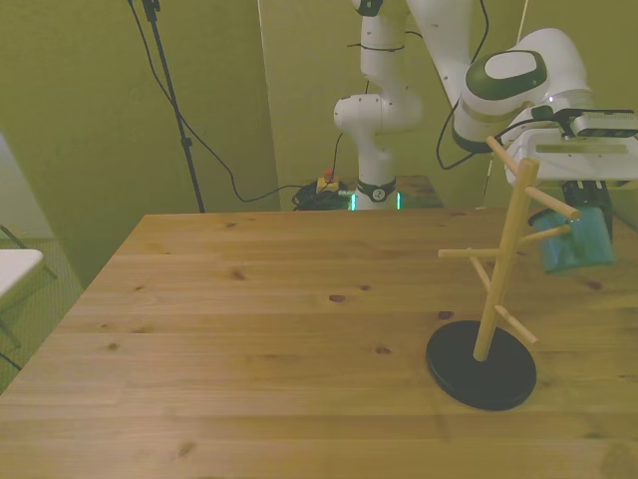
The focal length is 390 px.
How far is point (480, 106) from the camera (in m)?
0.591
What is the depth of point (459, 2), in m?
0.666
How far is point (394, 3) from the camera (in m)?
0.813
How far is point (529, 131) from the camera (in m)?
0.534
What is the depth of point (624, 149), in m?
0.549
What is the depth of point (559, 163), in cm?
52.8
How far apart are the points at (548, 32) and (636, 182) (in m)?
0.255
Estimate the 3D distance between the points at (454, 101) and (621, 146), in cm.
27.4
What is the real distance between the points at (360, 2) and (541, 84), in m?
0.437
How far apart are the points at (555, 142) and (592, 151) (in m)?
0.051
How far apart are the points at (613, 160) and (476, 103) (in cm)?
20.1
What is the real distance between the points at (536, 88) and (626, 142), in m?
0.145
